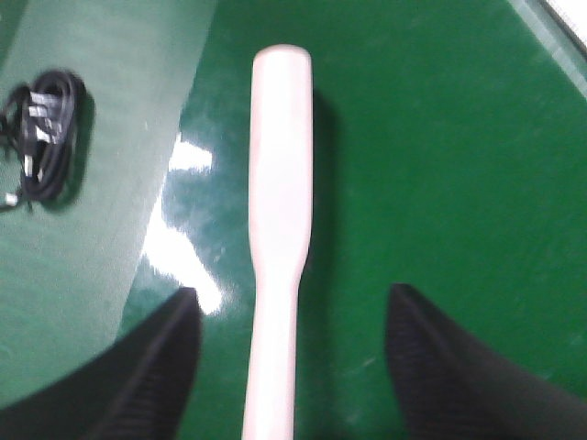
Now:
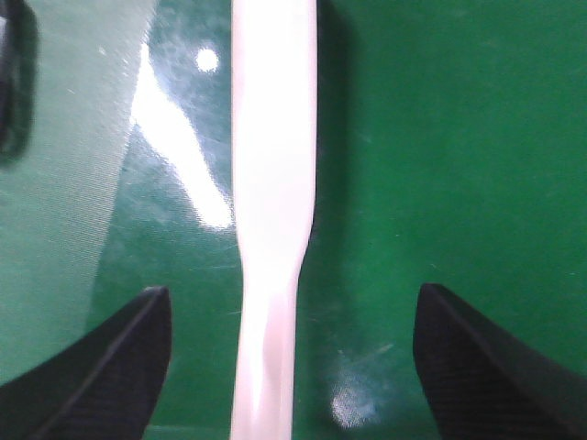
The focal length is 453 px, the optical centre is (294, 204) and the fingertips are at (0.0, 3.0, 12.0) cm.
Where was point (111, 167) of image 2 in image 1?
[144, 213]
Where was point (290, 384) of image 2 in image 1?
[292, 381]
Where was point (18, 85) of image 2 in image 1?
[75, 149]
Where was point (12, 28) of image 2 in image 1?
[76, 106]
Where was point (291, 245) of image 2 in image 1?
[293, 247]
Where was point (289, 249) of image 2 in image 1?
[292, 251]
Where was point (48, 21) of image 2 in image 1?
[103, 103]
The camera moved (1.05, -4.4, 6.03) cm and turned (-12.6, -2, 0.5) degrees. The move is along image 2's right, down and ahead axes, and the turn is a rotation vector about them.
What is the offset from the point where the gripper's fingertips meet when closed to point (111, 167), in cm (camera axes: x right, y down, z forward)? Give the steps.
Match in image 1: (144, 213)
Lens distortion: small
Corrected for the turn = (144, 213) rotated by (12.6, 2, -0.5) degrees = (158, 114)
Parallax in y = 114 - 167 = -53 px
Pixels from centre = 114 - 204 = -90 px
Depth = (focal length * move down - pixels from centre * move ahead) / parallax = (453 * (-4.4) - (-90) * 6.03) / (-53) = (-1993.2 - (-542.7)) / (-53) = -1450.5 / (-53) = 27.4 cm
Right of the camera = (x - centre x) * depth / focal length = (111 - 294) * 27.4 / 453 = -11.1 cm
Down from the camera = (y - centre y) * depth / focal length = (167 - 204) * 27.4 / 453 = -2.2 cm
Offset = (right, down, depth) - fingertips = (-11.1, -2.2, 27.4) - (0.0, 3.0, 12.0) = (-11.1, -5.2, 15.4) cm
Would the fingertips close on that exact spot? no
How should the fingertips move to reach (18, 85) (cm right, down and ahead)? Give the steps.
Match in image 1: (75, 149)
Lens distortion: small
Corrected for the turn = (75, 149) rotated by (12.6, 2, -0.5) degrees = (83, 47)
Parallax in x = 83 - 18 = 65 px
Pixels from centre = 83 - 294 = -211 px
Depth = (focal length * move right - pixels from centre * move ahead) / parallax = (453 * 1.05 - (-211) * 6.03) / 65 = (475.65 - (-1272.33)) / 65 = 1747.98 / 65 = 26.9 cm
Right of the camera ≈ -16.2 cm
Down from the camera ≈ -7.0 cm
Offset = (right, down, depth) - fingertips = (-16.2, -7.0, 26.9) - (0.0, 3.0, 12.0) = (-16.2, -10.0, 14.9) cm
Would the fingertips close on that exact spot? no
